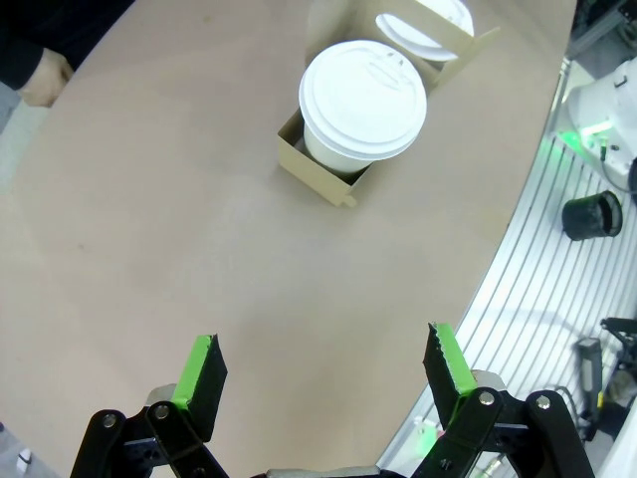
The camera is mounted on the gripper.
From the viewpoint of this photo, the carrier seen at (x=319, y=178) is 13.2 in away.
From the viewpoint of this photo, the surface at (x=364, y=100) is 8.3 in away.
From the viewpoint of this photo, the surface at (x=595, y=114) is 21.7 in away.
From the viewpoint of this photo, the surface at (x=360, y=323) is 15.5 in away.
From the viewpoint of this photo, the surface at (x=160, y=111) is 15.5 in away.
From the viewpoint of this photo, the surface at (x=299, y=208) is 15.7 in away.
